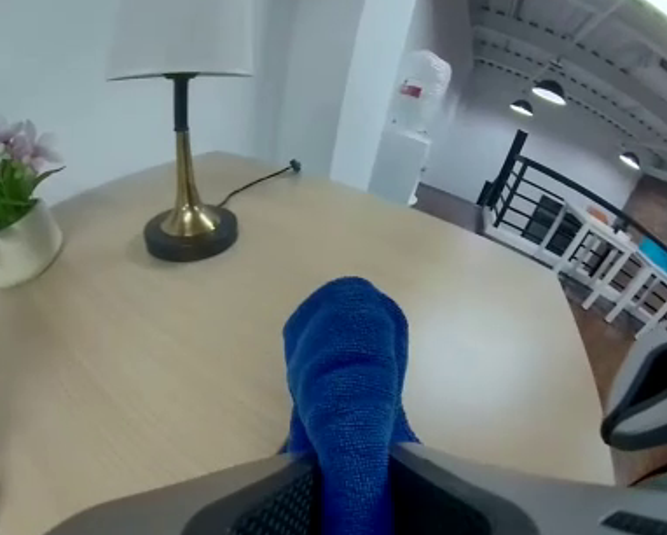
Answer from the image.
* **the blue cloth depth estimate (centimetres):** 9.5
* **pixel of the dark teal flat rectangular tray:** not in frame
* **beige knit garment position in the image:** no beige knit garment in this image
